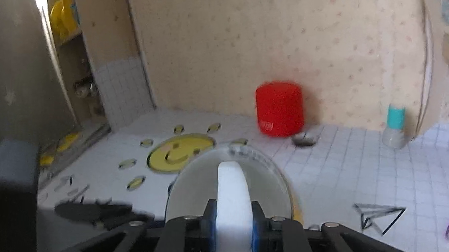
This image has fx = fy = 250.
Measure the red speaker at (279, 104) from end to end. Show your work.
Real size ≈ 9.2 cm
Edge pixels: (278, 81), (281, 136)
Size in the image = √((281 − 278)² + (136 − 81)²) = 55 px
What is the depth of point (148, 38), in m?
0.518
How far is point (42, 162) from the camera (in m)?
0.459
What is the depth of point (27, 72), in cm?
47.4
